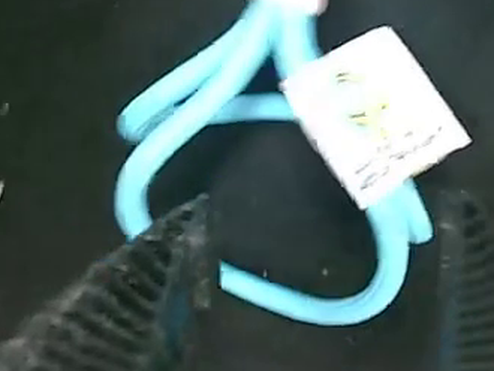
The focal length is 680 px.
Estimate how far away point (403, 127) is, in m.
0.149
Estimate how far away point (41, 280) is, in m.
0.168
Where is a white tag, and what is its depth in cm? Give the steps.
Position in the image: (374, 114)
Endpoints: (333, 51), (412, 175)
Span in the image = sqrt((412 - 333)^2 + (175 - 51)^2) = 147 px
Physical span ≈ 3.2 cm
Distance = focal length * physical span / span in the image = 680 * 3.2 / 147 = 14.8 cm
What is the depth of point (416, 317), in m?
0.172
